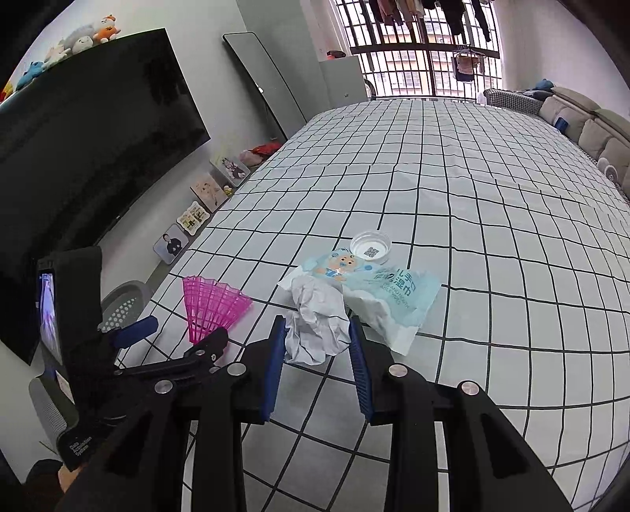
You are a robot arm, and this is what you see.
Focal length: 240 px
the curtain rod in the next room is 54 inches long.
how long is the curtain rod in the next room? the curtain rod is 54 inches long.
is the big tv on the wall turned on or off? the tv looks off, since its screen is black.
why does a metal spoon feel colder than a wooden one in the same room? metal conducts heat away from your hand faster than wood does.
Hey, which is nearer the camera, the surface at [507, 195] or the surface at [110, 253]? The surface at [507, 195].
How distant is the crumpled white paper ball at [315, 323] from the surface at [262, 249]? 18.1 cm.
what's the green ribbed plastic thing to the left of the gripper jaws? it's actually bright pink, and it looks like a flared, ribbed plastic piece like a shuttlecock skirt.
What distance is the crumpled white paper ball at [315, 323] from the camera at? 11.4 cm.
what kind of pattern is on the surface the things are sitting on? a white cloth with a black grid pattern
